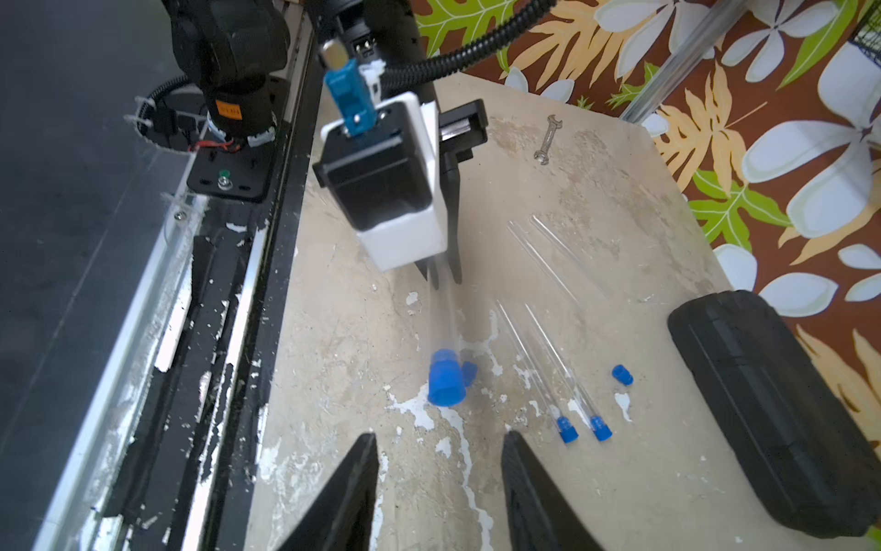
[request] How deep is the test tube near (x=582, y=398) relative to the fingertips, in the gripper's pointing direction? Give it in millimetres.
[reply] Along where the gripper points, the separation between its tips and the test tube near (x=582, y=398) is 192 millimetres.
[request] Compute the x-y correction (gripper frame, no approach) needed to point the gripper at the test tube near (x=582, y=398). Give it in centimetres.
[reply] To line the gripper up with the test tube near (x=582, y=398) in its own frame, it should move 16.1 centimetres to the right and 18.5 centimetres down.
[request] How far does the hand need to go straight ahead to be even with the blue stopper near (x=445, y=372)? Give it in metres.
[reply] To be level with the blue stopper near (x=445, y=372), the gripper must still advance 0.042 metres.
